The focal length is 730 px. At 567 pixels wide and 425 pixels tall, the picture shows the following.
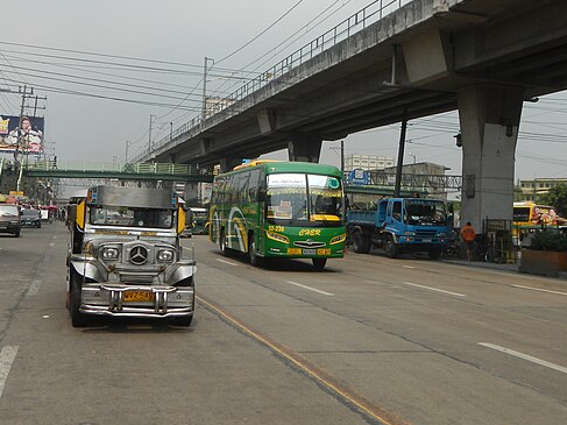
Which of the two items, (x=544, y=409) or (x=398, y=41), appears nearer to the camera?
(x=544, y=409)

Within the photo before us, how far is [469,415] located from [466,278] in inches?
674

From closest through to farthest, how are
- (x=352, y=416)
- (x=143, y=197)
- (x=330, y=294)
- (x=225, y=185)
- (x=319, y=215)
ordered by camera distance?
1. (x=352, y=416)
2. (x=143, y=197)
3. (x=330, y=294)
4. (x=319, y=215)
5. (x=225, y=185)

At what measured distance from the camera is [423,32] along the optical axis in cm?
3000

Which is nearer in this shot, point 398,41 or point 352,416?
point 352,416

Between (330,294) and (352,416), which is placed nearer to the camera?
(352,416)

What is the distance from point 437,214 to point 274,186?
1367cm

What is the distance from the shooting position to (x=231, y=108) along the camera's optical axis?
184 feet

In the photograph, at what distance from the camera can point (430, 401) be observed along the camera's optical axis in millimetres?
6848

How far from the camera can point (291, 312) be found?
12.9 meters

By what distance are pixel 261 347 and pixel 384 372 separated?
6.11 feet

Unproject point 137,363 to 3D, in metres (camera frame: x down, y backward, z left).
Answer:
(1.69, -8.19, 1.63)

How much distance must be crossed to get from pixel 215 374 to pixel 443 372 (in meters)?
2.55

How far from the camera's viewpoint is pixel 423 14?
27.9 m

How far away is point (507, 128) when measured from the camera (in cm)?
3255

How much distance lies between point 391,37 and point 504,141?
23.0 ft

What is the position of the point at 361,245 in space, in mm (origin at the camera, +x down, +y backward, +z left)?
(1658, -37253, -3997)

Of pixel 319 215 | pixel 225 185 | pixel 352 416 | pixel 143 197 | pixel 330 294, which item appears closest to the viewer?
pixel 352 416

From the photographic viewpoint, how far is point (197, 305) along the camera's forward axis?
13.3 meters

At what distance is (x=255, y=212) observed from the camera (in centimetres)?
2334

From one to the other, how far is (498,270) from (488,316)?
16.0 meters

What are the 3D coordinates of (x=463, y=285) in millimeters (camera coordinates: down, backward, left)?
(2017, -20118, -4980)

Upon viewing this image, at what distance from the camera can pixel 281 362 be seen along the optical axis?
8393 millimetres
